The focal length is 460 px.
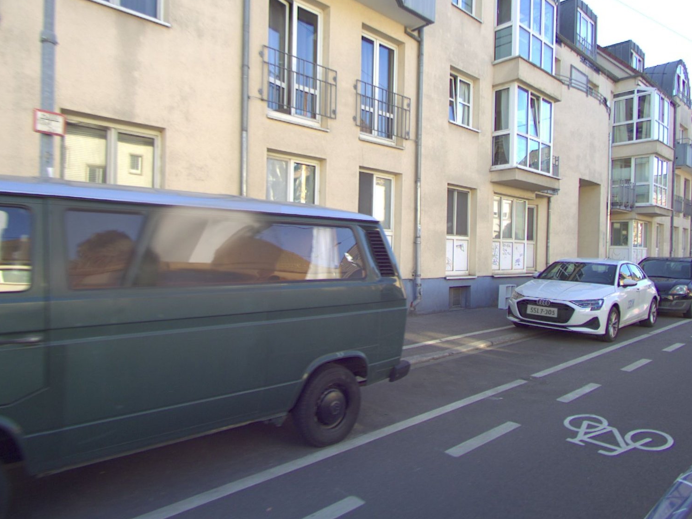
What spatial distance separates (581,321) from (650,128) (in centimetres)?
1700

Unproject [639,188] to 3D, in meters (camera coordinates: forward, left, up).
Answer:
(20.67, -12.75, 3.00)

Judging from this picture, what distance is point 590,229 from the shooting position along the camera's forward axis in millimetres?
18639

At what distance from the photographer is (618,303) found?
862 cm

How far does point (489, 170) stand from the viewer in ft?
40.1

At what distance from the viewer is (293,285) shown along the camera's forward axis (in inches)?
130

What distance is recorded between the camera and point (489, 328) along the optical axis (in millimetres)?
8783

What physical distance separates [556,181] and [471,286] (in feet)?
13.5

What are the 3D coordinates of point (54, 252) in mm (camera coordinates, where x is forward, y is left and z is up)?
(2334, 1531, 36)

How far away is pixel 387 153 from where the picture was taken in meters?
9.45

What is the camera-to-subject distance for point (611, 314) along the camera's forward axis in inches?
328

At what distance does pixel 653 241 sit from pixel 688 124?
29.6 feet

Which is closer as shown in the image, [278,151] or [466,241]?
[278,151]

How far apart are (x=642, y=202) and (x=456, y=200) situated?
13.6m

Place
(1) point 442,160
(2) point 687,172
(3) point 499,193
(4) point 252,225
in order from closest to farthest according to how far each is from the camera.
(4) point 252,225 → (1) point 442,160 → (3) point 499,193 → (2) point 687,172

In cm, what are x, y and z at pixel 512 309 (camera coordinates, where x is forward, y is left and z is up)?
(892, -316, -91)

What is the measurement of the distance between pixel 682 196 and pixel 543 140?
686 inches

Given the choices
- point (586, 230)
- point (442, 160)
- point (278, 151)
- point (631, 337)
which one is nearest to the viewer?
point (278, 151)

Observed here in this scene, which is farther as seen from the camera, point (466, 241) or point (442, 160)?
point (466, 241)

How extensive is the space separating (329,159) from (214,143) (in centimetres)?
229

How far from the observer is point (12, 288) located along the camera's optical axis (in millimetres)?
2246

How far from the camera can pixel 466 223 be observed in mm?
11911

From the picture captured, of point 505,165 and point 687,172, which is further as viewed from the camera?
point 687,172
